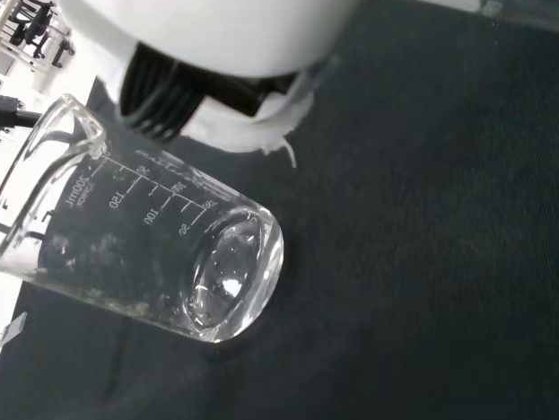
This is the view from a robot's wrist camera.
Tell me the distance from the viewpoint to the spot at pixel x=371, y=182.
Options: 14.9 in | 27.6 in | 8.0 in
8.0 in
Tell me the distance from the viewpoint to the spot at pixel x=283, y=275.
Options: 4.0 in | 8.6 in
8.6 in
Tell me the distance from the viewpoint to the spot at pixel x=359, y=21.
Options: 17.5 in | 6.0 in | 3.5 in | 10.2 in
10.2 in
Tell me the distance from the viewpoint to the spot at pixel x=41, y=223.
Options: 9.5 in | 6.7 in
6.7 in
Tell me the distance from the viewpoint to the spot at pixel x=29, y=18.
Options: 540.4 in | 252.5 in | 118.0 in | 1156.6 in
252.5 in
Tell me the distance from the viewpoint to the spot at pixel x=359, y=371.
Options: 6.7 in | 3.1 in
6.7 in
